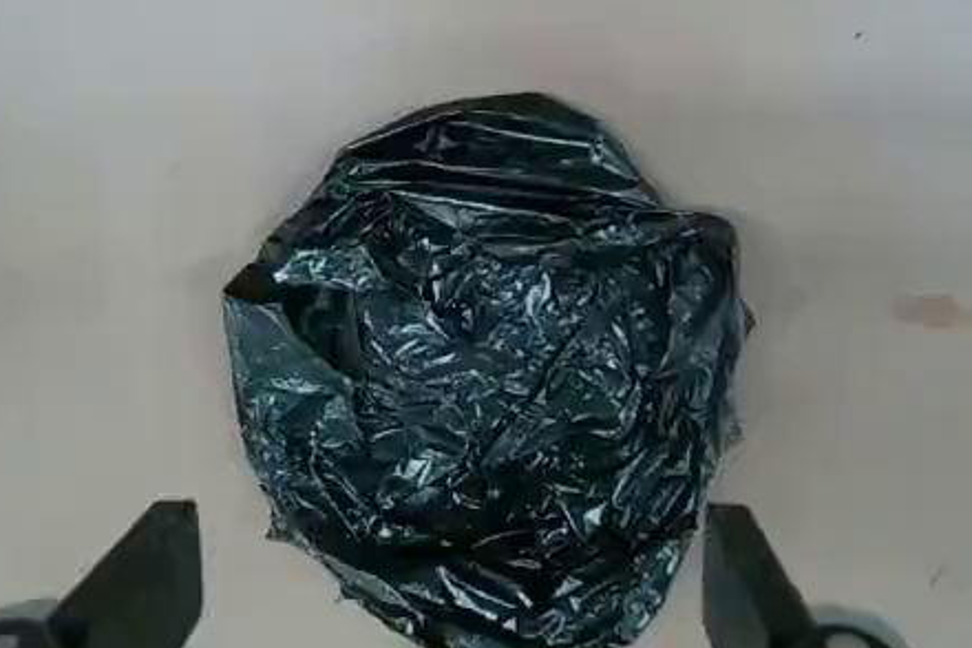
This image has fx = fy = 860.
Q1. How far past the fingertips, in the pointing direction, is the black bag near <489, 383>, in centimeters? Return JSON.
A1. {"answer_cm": 41.0}

